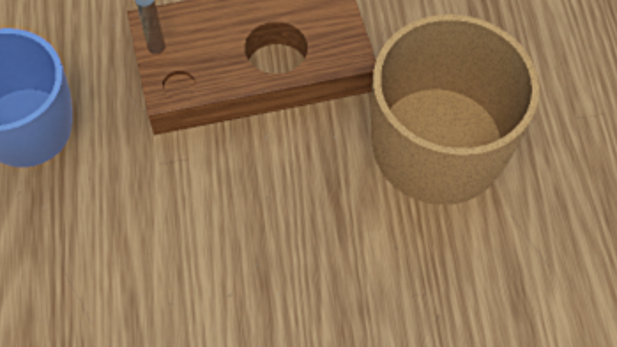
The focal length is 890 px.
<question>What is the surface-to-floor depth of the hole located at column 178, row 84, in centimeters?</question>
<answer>0.4 cm.</answer>
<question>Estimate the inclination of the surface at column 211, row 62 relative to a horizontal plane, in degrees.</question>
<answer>0°.</answer>
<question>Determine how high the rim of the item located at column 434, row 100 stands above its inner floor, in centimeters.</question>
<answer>6.4 cm.</answer>
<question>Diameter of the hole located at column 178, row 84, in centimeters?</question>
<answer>1.9 cm.</answer>
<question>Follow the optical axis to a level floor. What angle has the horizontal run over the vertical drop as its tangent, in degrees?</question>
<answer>28°.</answer>
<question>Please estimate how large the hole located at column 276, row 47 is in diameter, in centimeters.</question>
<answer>3.9 cm.</answer>
